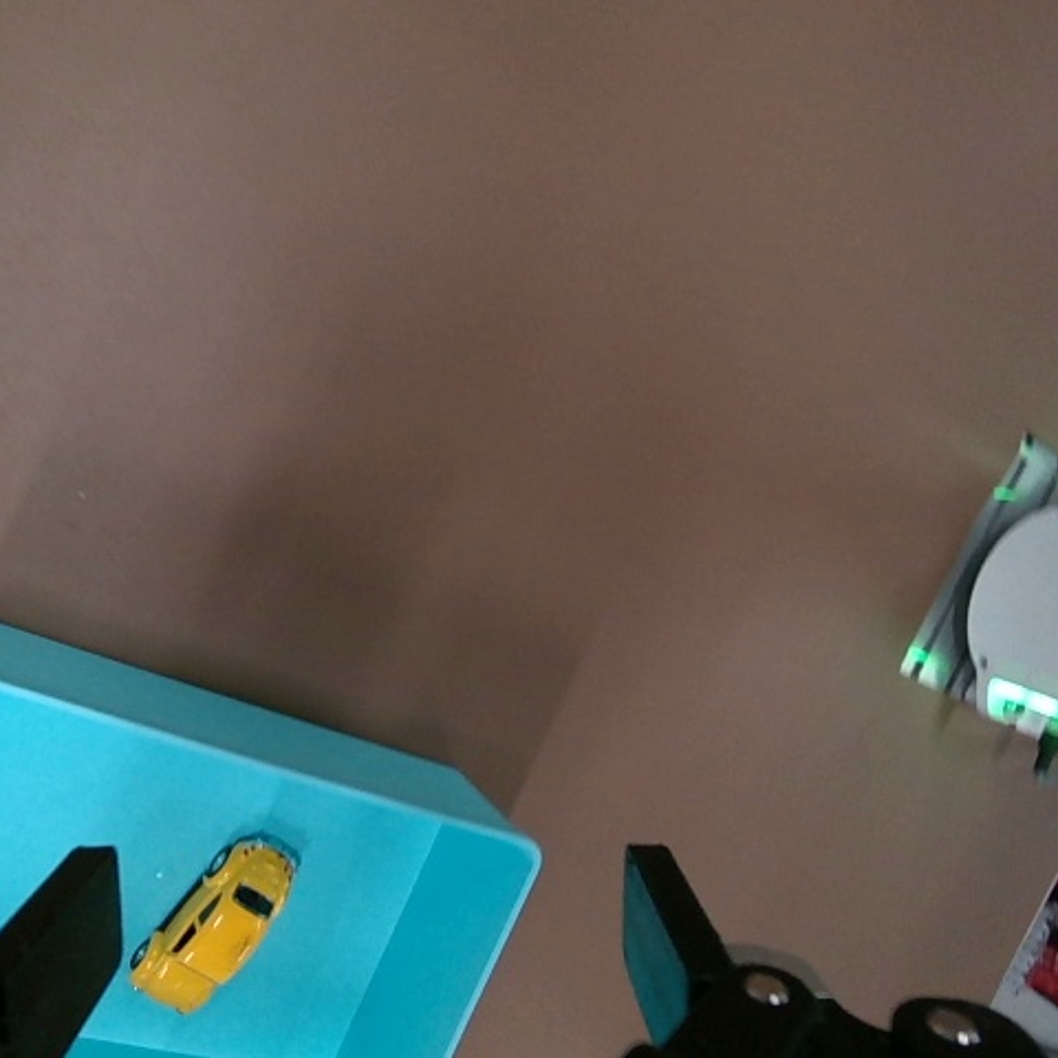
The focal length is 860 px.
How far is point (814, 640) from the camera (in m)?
0.59
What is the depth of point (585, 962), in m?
0.59
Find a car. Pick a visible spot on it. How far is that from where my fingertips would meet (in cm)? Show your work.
Where the fingertips would meet: at (374, 861), depth ≈ 16.4 cm
Car: at (217, 924), depth ≈ 46.1 cm
Forward = object depth − fingertip depth = 46.1 − 16.4 = 29.7 cm
Right of the fingertips ≈ -10.4 cm
Down from the fingertips ≈ 14.7 cm
Total distance = √(forward² + right² + down²) = √(29.7² + (-10.4)² + 14.7²) = 34.7 cm
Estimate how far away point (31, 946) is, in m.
0.12
